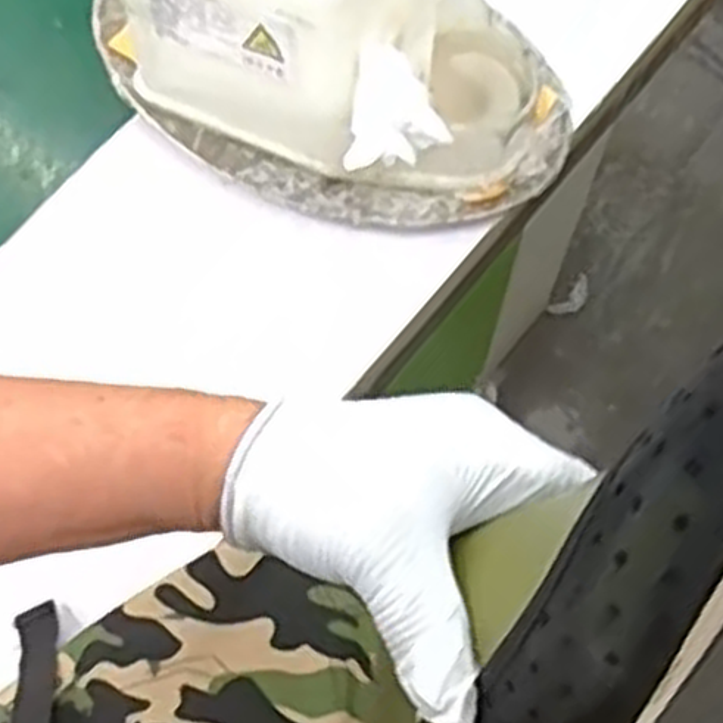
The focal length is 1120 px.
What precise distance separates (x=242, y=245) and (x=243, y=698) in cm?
30.7

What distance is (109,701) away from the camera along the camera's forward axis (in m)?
0.565

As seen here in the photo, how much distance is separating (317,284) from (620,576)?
18.93 inches

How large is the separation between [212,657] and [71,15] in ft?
1.803

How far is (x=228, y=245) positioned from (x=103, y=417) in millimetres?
370

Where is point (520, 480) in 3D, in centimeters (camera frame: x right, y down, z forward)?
(5.3, 4.1, 38.0)

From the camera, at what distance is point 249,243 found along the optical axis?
0.744 m

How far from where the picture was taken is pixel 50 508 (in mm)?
384

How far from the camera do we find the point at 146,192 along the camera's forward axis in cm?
75.1

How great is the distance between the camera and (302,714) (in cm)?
56.3

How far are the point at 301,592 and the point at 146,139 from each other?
1.106ft

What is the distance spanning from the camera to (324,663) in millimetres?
580

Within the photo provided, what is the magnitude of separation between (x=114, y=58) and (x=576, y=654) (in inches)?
24.03

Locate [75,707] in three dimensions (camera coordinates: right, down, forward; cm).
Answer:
(-14.9, 18.0, 56.8)

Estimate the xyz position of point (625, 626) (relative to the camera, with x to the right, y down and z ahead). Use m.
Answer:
(0.066, 0.067, 0.283)

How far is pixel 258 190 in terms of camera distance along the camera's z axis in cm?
74.4

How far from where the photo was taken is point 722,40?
69.86 inches

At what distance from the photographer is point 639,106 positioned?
1744 mm
